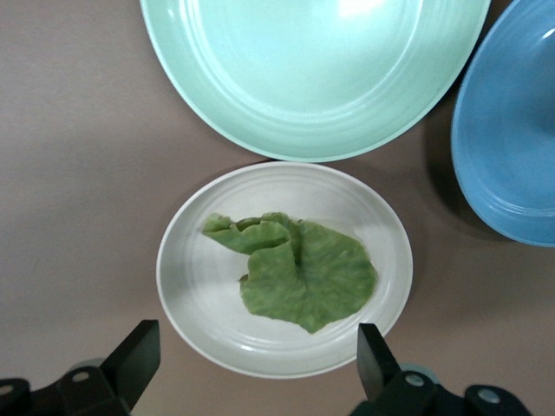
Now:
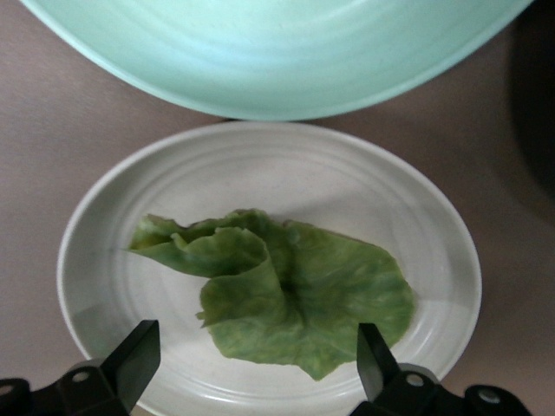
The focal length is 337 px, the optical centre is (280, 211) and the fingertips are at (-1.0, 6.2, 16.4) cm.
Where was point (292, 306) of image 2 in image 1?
[299, 275]
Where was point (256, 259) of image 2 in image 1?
[280, 242]
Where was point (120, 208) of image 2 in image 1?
[200, 207]
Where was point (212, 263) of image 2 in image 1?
[253, 244]
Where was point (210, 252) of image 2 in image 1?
[255, 235]
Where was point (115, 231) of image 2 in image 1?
[193, 222]
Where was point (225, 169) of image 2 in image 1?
[265, 187]
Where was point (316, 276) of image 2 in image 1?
[316, 255]
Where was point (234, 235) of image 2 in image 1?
[270, 226]
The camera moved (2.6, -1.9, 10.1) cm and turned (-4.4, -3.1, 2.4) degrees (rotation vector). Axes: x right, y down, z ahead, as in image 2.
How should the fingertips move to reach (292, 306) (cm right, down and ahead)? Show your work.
Match in image 1: (299, 275)
Lens distortion: small
Corrected for the turn = (299, 275) rotated by (4.4, 3.1, -2.4) degrees = (319, 248)
Parallax in y = 248 - 306 = -58 px
Pixels from centre = 248 - 211 = 37 px
Depth = (focal length * move down - pixels from centre * move ahead) / parallax = (337 * (-1.9) - 37 * 10.1) / (-58) = (-640.3 - 373.7) / (-58) = -1014 / (-58) = 17.5 cm
Right of the camera = (x - centre x) * depth / focal length = (292 - 280) * 17.5 / 337 = 0.6 cm
Down from the camera = (y - centre y) * depth / focal length = (306 - 211) * 17.5 / 337 = 4.9 cm
From the fingertips = (right, down, depth) - fingertips = (0.6, 4.9, 17.5) - (-1.0, 6.2, 16.4) = (1.6, -1.3, 1.1) cm
Is that point where the fingertips would close? maybe
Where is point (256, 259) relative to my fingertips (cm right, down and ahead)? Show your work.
Match in image 1: (280, 242)
Lens distortion: small
Corrected for the turn = (280, 242) rotated by (4.4, 3.1, -2.4) degrees = (299, 216)
Parallax in x = 299 - 256 = 43 px
Pixels from centre = 299 - 280 = 19 px
Depth = (focal length * move right - pixels from centre * move ahead) / parallax = (337 * 2.6 - 19 * 10.1) / 43 = (876.2 - 191.9) / 43 = 684.3 / 43 = 15.9 cm
Right of the camera = (x - centre x) * depth / focal length = (256 - 280) * 15.9 / 337 = -1.1 cm
Down from the camera = (y - centre y) * depth / focal length = (259 - 211) * 15.9 / 337 = 2.3 cm
From the fingertips = (right, down, depth) - fingertips = (-1.1, 2.3, 15.9) - (-1.0, 6.2, 16.4) = (-0.1, -3.9, -0.5) cm
Is that point where the fingertips would close? no
